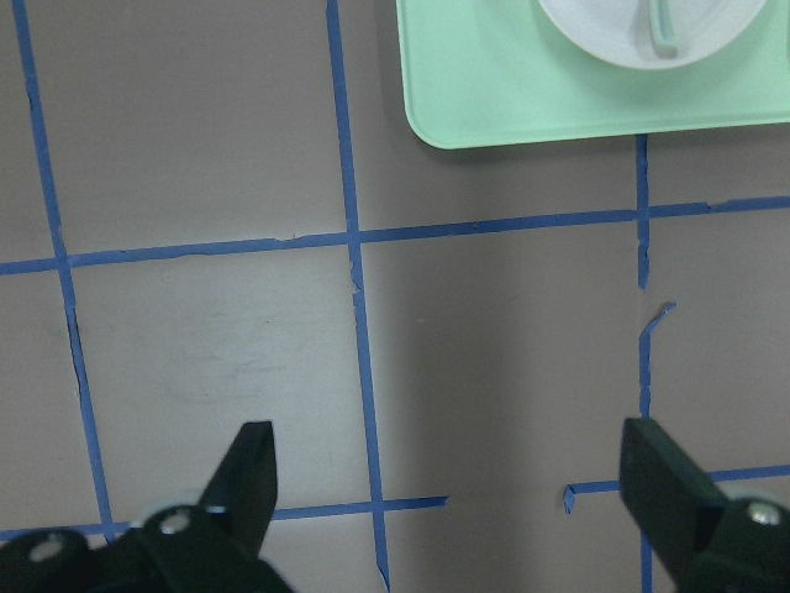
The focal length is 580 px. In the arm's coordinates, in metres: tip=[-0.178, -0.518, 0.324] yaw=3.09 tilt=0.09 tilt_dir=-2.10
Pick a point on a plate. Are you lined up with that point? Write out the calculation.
Plate: at (610, 30)
Spot straight below the gripper: (412, 292)
Error right in the picture ~ 0.154 m
Error up in the picture ~ 0.202 m
Picture right, in the arm's axes = (cos(yaw), sin(yaw)) = (cos(3.09), sin(3.09)) = (-0.999, 0.052)
Picture up, in the arm's axes = (-sin(yaw), cos(yaw)) = (-0.052, -0.999)
Move = error right * picture right + error up * picture up = 0.154 * (-0.999, 0.052) + 0.202 * (-0.052, -0.999) = (-0.164, -0.194) m
Target = tip + move = (-0.178, -0.518) + (-0.164, -0.194) = (-0.342, -0.712) m
Length of the move = sqrt((-0.164)**2 + (-0.194)**2) = 0.254 m
Lined up (within 0.02 m)? 0.254 >= 0.02, so no
